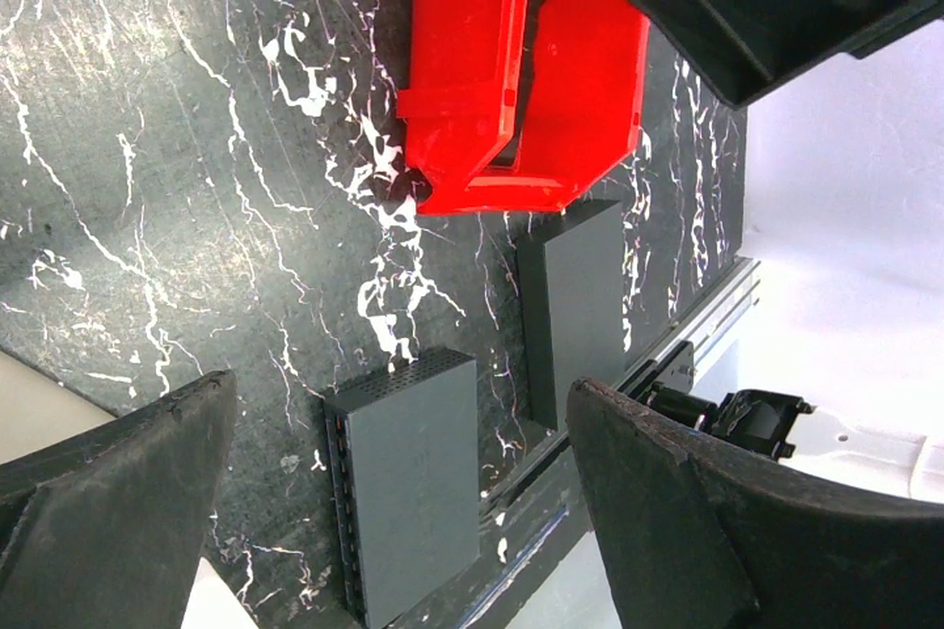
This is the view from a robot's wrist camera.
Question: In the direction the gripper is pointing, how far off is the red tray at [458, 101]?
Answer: about 173 mm

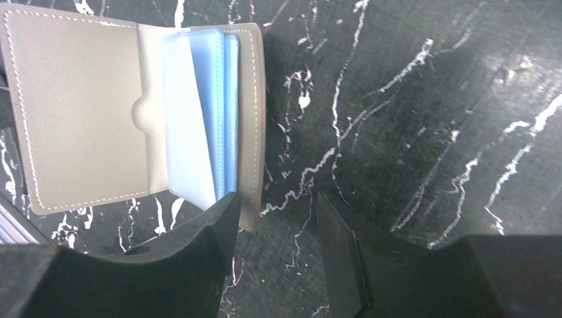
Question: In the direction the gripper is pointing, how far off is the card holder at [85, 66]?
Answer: about 51 mm

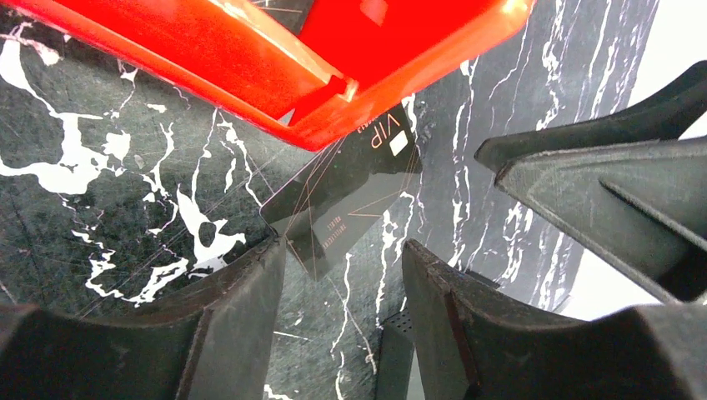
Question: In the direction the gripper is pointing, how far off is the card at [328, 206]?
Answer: about 21 mm

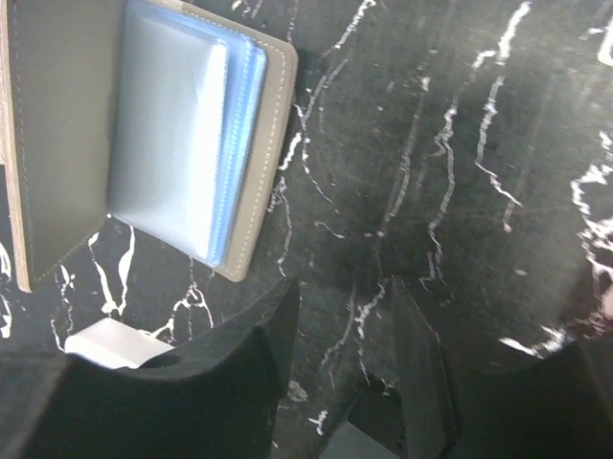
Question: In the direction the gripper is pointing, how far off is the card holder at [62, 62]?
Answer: about 53 mm

